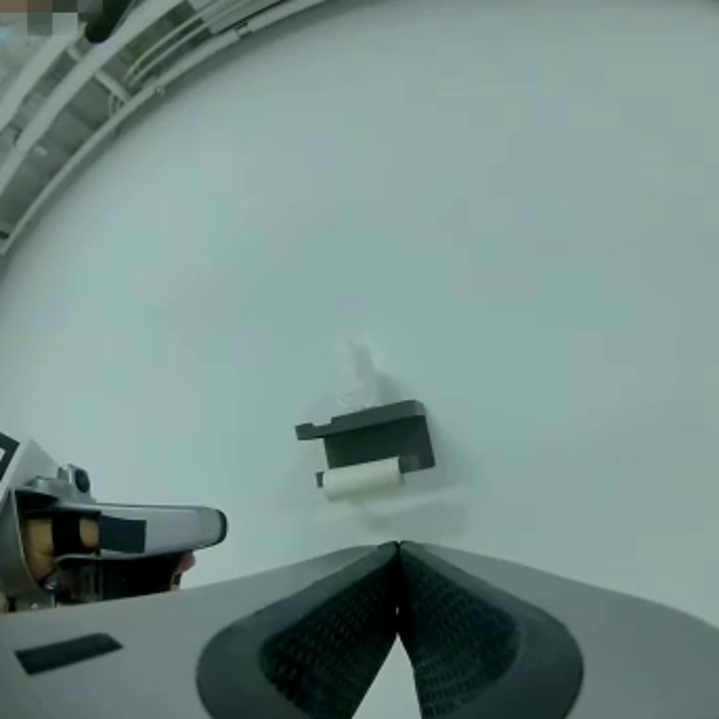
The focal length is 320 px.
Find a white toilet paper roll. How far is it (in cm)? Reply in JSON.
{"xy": [363, 478], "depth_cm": 38.7}
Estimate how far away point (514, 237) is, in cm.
47.8
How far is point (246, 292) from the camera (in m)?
0.566
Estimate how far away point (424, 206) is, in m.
0.515
